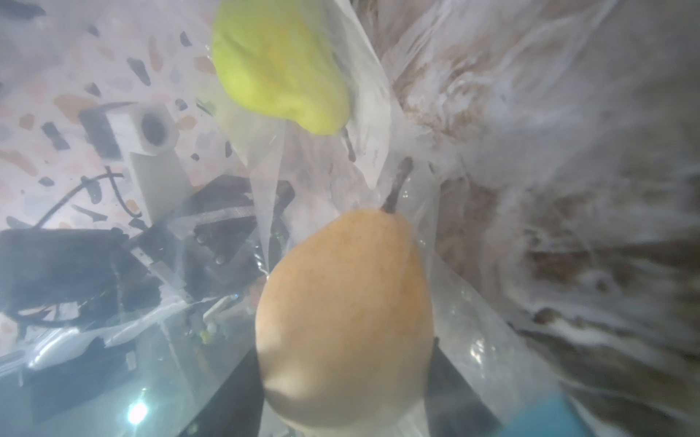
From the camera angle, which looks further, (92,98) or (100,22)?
(92,98)

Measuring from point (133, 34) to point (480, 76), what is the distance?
0.665m

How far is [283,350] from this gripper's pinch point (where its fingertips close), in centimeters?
3.2

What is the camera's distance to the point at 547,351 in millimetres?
86

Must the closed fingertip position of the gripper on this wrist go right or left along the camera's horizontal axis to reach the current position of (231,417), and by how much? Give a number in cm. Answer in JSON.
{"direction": "left", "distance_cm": 3.1}

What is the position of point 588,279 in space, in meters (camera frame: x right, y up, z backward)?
(0.070, -0.017, -0.070)

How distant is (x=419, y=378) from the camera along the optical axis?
7.8cm

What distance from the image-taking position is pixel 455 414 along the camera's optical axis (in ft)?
0.221

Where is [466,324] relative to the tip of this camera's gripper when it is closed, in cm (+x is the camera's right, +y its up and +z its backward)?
(5.6, 0.3, -2.0)

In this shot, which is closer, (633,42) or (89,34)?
(633,42)

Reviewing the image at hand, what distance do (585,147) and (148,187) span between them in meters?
0.242

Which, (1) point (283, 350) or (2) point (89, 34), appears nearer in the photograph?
(1) point (283, 350)

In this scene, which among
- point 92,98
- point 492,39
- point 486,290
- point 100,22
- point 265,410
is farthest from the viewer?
point 92,98

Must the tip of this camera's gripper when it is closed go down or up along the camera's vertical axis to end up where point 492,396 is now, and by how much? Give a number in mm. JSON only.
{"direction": "down", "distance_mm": 26}

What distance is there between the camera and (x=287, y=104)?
0.140 m

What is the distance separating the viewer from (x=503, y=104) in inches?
3.07

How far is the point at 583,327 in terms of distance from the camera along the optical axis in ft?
0.244

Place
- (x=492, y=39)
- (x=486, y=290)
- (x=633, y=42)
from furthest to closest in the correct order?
(x=486, y=290) → (x=492, y=39) → (x=633, y=42)

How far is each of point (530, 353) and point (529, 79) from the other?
89mm

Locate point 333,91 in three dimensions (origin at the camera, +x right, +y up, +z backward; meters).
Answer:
(-0.007, 0.068, -0.142)

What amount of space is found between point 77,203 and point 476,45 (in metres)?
0.787

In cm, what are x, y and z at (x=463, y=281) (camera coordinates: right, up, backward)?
(5.4, -2.7, -11.1)

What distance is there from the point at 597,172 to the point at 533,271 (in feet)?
0.114

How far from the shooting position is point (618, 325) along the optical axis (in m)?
0.067

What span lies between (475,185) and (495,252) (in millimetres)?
25

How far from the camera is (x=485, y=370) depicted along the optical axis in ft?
0.368

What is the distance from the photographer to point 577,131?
6.4 cm
